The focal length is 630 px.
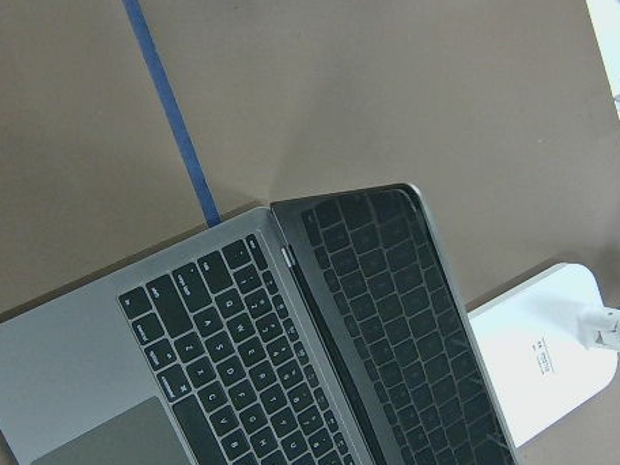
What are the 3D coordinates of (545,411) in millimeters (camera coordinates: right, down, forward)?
(205, 156, 543)

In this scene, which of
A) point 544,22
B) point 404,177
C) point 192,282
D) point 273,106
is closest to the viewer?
point 192,282

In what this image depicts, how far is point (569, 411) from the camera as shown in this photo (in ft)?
1.818

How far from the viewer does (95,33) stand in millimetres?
415

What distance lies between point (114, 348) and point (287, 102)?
211 millimetres

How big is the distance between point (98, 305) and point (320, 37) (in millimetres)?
251

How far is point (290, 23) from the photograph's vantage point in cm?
46.9

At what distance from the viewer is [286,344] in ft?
1.502

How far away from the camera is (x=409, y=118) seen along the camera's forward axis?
0.509 meters

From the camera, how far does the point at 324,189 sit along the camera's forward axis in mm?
477

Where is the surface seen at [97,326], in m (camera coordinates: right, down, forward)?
(-0.137, 0.061, 0.409)

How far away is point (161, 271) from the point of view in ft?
1.395

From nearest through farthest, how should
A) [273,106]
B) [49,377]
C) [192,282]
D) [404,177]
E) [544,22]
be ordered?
[49,377], [192,282], [273,106], [404,177], [544,22]

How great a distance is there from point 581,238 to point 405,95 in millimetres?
220

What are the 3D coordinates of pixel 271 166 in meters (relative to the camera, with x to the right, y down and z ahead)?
(-0.028, -0.048, 0.461)

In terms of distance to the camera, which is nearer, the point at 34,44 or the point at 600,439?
the point at 34,44

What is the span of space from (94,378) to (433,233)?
259 mm

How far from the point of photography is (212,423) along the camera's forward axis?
1.430 ft

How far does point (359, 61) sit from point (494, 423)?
0.308 m

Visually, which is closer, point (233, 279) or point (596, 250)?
point (233, 279)

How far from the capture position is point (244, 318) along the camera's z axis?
1.463 ft

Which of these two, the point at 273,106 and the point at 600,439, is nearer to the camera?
the point at 273,106

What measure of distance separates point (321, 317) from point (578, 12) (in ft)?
1.231
